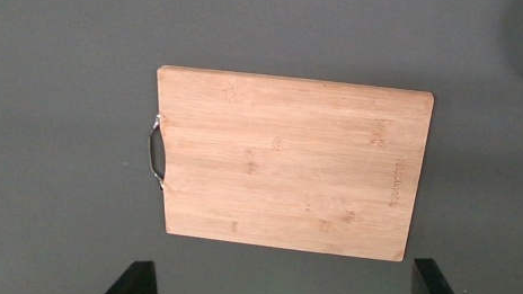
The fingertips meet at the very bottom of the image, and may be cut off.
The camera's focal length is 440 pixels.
<question>how far r the fingers from the wooden cutting board at pixel (281,162)
Use a full sentence.</question>
<answer>The distance separating the wooden cutting board at pixel (281,162) from the fingertips is 15.4 in.</answer>
